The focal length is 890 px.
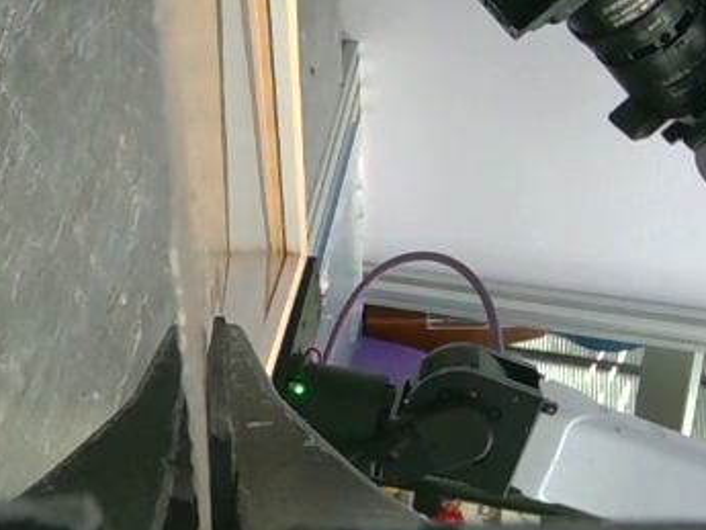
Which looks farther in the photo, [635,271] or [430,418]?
[635,271]

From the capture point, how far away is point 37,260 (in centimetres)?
21.9

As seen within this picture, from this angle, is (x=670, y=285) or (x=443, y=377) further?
(x=670, y=285)

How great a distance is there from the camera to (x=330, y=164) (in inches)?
25.84

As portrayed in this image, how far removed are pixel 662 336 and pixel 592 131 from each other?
0.811 feet

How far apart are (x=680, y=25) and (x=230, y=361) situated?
406 millimetres

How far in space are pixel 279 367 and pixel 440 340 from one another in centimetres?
43.4

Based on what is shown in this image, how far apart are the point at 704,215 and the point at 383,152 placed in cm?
27.7

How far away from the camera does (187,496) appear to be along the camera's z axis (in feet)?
0.26

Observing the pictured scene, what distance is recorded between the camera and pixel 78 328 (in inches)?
9.87

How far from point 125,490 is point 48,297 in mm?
162

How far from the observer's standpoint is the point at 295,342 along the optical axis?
1.796 ft

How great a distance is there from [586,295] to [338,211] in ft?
1.01

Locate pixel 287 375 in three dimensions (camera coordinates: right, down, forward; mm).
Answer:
(-41, 66, 532)

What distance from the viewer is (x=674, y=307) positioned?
893mm

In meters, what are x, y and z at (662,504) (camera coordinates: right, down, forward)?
(0.162, 0.128, 0.508)

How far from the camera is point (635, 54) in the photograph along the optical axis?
1.517ft

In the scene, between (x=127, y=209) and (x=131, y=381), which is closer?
(x=127, y=209)

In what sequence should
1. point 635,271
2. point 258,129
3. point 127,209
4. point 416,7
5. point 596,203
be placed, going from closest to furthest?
1. point 127,209
2. point 258,129
3. point 416,7
4. point 596,203
5. point 635,271

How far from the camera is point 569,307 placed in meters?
0.90

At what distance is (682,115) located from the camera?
0.49 m

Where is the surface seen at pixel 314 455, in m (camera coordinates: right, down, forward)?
(-0.004, 0.019, 0.091)

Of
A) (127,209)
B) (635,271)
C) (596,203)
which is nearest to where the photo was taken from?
(127,209)
